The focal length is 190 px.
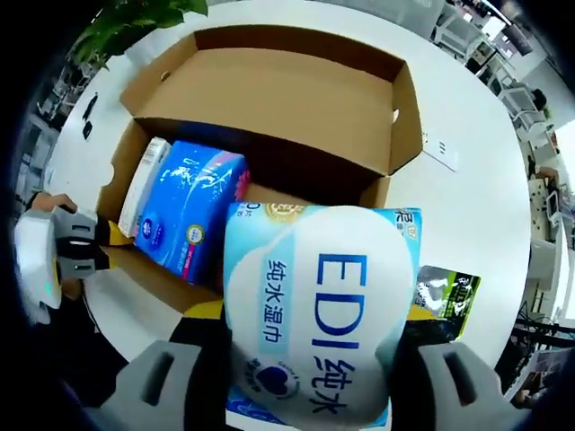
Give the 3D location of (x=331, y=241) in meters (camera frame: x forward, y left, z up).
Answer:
(0.070, -0.012, -0.008)

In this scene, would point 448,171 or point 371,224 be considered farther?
point 448,171

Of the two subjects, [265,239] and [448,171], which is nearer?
[265,239]

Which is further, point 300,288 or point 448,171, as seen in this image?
point 448,171

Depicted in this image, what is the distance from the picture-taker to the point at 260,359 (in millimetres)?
66

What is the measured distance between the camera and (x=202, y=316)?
0.08 m

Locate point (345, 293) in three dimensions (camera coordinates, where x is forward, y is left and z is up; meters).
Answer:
(0.066, -0.017, -0.027)

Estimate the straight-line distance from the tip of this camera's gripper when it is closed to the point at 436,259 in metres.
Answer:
0.20

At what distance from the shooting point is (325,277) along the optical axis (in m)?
0.07

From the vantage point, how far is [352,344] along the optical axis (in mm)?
62

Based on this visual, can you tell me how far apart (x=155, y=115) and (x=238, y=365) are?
25.2 cm

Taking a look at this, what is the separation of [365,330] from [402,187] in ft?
0.71

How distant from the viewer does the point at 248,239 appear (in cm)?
7.5

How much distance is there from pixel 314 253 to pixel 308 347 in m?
0.04

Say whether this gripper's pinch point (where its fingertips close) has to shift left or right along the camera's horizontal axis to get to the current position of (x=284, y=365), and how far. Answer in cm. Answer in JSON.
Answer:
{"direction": "left", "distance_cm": 1.8}

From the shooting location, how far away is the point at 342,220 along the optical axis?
0.233 ft

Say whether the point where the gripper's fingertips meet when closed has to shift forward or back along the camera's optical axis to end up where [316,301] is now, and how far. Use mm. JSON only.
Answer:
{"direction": "back", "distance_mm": 61}

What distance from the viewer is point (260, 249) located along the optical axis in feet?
0.24

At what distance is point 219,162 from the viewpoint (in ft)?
0.52

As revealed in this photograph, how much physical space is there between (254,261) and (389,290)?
54 mm

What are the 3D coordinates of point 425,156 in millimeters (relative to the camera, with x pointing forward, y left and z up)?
(236, -195, 98)

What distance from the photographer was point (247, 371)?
0.07m

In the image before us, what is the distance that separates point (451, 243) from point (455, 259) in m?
0.03

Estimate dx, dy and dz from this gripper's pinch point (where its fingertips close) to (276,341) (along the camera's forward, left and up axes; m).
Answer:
(-0.061, 0.021, 0.005)
